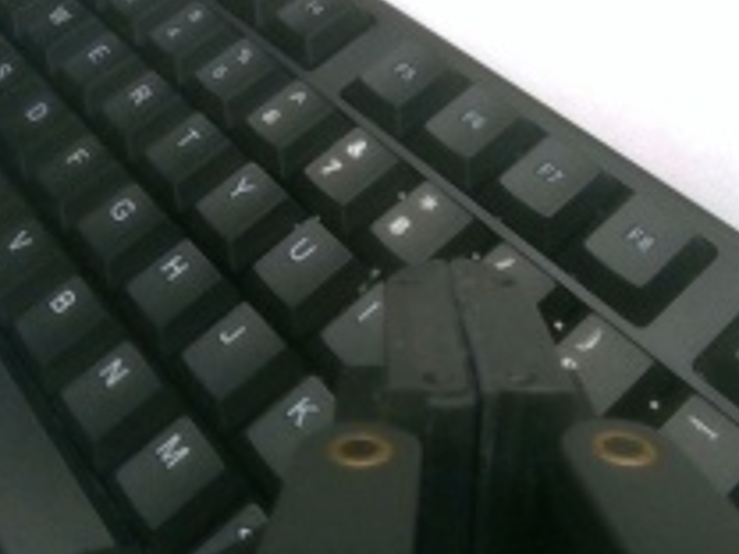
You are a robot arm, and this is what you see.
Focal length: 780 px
What depth would a depth sensor at the camera report for the surface at column 623, row 257? Report lengths in mm. -> The distance between the lens and the surface at column 623, row 257 is 123 millimetres.
Which is further off, the surface at column 200, row 324 or the surface at column 222, row 23? -> Of the surface at column 200, row 324 and the surface at column 222, row 23, the more remote from the camera is the surface at column 222, row 23.
closest to cam between the surface at column 516, row 552 and the surface at column 353, row 292? -> Weighing the surface at column 516, row 552 against the surface at column 353, row 292 for camera distance, the nearer is the surface at column 516, row 552.
Guess how far the surface at column 108, row 353 is from the lens. Report lengths in mm. -> The estimated depth of the surface at column 108, row 353 from the camera is 134 millimetres.
